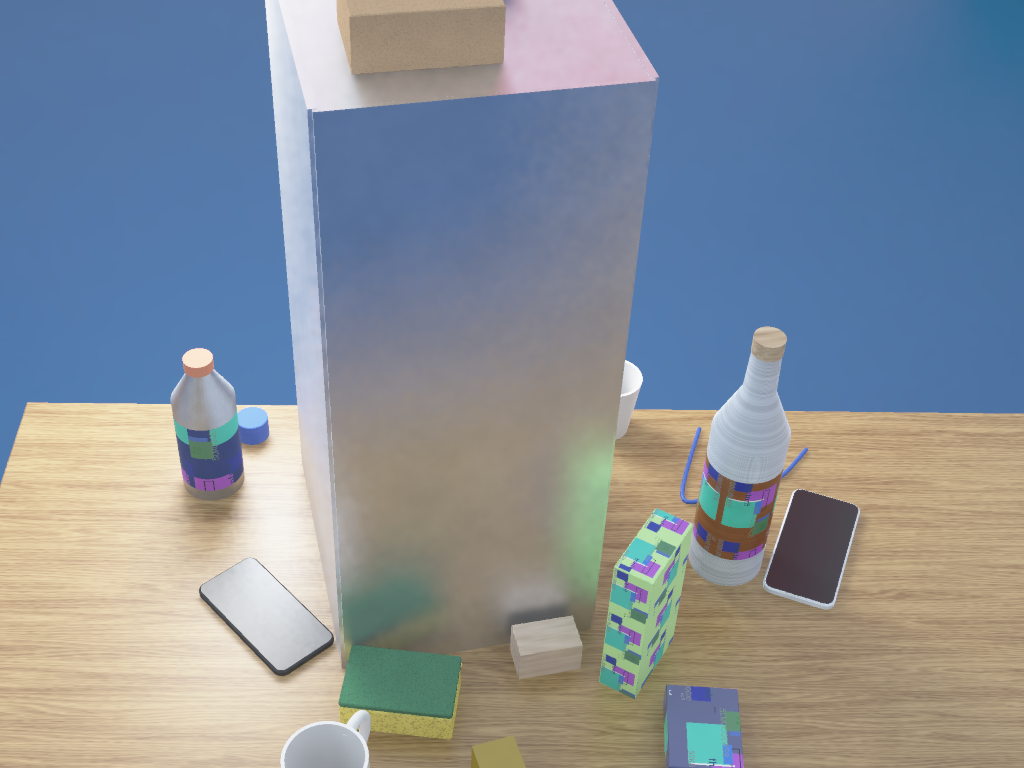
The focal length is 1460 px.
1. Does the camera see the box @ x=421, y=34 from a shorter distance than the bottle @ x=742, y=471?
yes
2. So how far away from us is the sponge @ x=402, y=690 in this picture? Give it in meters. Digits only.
1.33
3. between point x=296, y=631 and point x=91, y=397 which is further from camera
point x=91, y=397
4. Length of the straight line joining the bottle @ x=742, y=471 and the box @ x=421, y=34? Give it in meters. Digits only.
0.57
